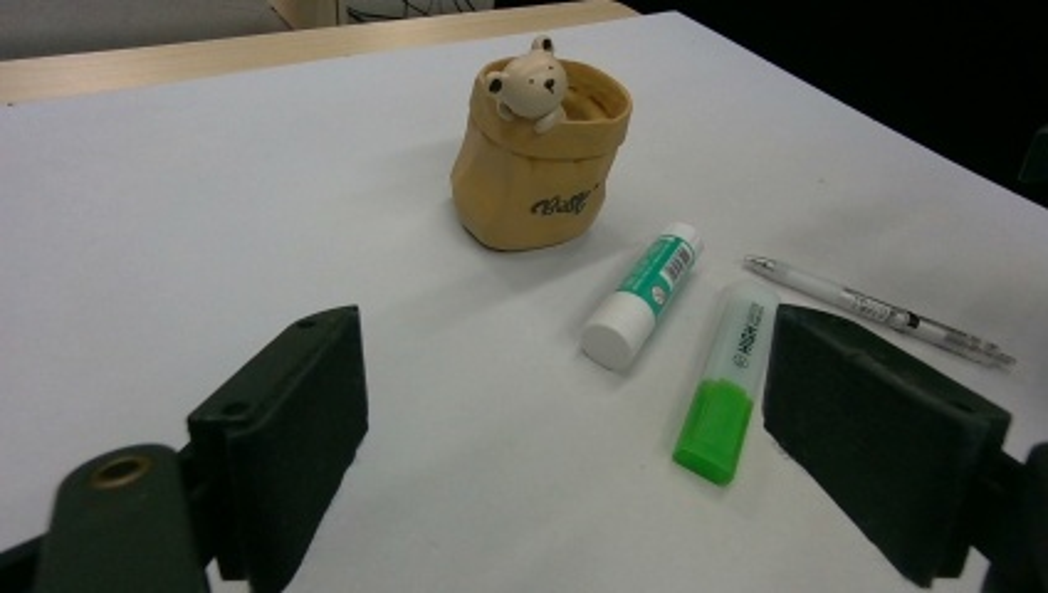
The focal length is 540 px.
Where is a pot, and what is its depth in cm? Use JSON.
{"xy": [540, 154], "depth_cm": 24.5}
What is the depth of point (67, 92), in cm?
34.6
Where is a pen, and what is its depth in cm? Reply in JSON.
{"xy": [876, 310], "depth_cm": 29.6}
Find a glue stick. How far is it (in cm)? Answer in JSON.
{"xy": [643, 297], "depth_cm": 24.8}
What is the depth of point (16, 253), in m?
0.235
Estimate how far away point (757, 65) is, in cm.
54.6
